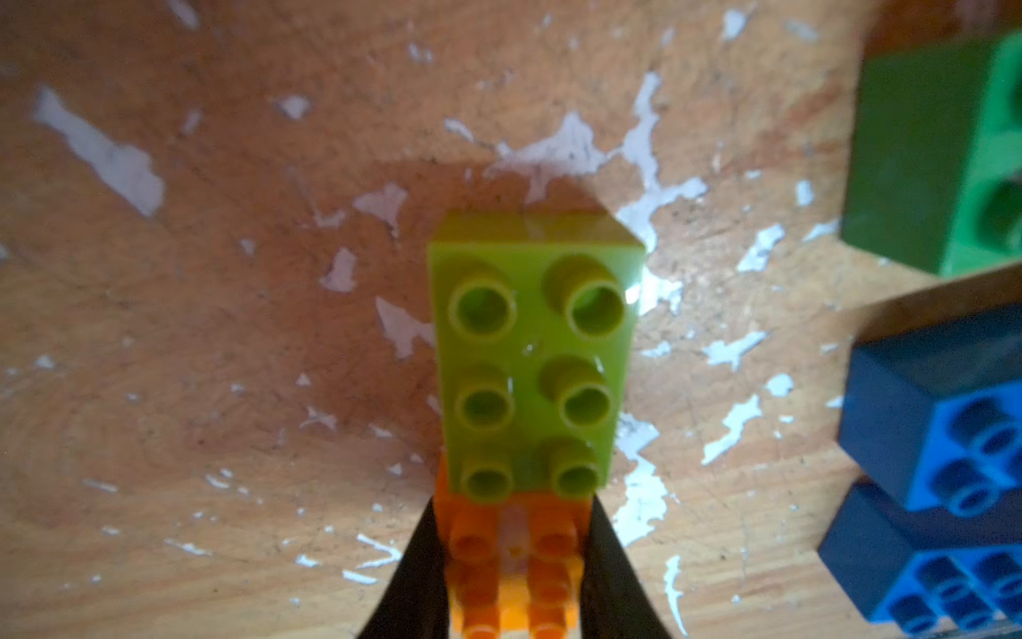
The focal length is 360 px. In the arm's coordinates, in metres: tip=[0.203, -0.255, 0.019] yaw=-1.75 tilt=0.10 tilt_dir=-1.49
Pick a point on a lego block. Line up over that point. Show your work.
Lego block: at (934, 189)
Where the gripper would land: (516, 512)
Offset right in the picture ~ 0.063 m
Offset up in the picture ~ 0.078 m
Picture right, in the arm's axes = (cos(yaw), sin(yaw)) = (cos(-1.75), sin(-1.75)) = (-0.178, -0.984)
Picture up, in the arm's axes = (-sin(yaw), cos(yaw)) = (0.984, -0.178)
Move = offset right * picture right + offset up * picture up = 0.063 * (-0.178, -0.984) + 0.078 * (0.984, -0.178) = (0.066, -0.076) m
New position = tip + move = (0.203, -0.255) + (0.066, -0.076) = (0.269, -0.331) m
Distance to move = sqrt(0.066**2 + (-0.076)**2) = 0.101 m
Lined up already (within 0.02 m)? 0.101 >= 0.02, so no
